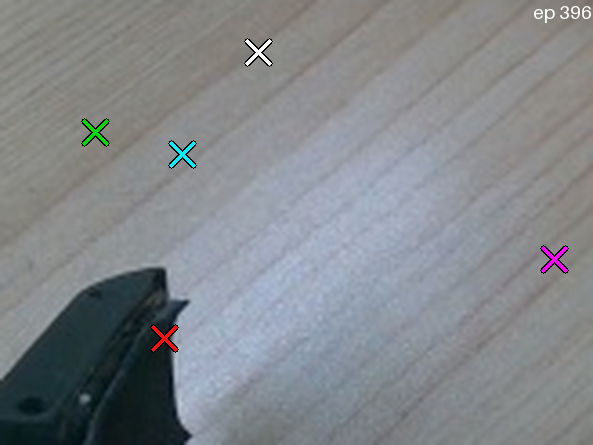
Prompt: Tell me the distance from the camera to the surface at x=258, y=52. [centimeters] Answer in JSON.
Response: {"answer_cm": 16.3}

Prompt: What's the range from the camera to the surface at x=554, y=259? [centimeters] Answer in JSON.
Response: {"answer_cm": 14.6}

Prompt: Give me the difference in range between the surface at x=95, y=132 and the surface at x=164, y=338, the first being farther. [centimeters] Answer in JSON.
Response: {"answer_cm": 6.5}

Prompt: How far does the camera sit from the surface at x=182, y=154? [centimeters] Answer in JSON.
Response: {"answer_cm": 15.7}

